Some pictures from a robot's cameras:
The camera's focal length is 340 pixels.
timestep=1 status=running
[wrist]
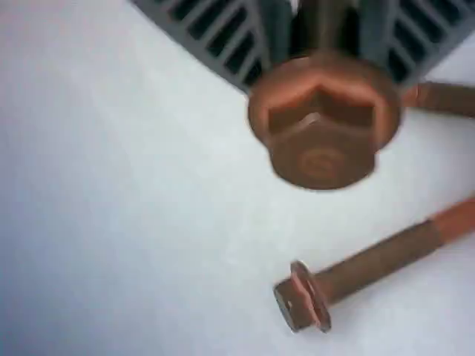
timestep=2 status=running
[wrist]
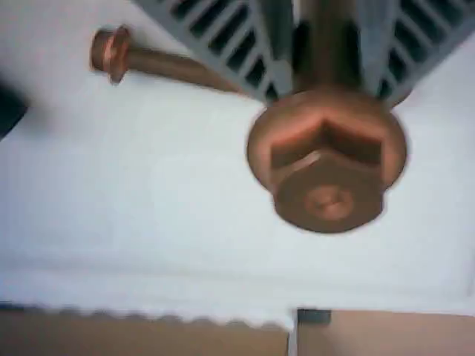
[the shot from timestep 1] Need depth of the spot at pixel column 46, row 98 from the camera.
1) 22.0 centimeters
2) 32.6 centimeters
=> 1
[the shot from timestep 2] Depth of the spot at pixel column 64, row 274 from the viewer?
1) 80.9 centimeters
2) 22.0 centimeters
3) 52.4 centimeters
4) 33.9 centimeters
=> 2
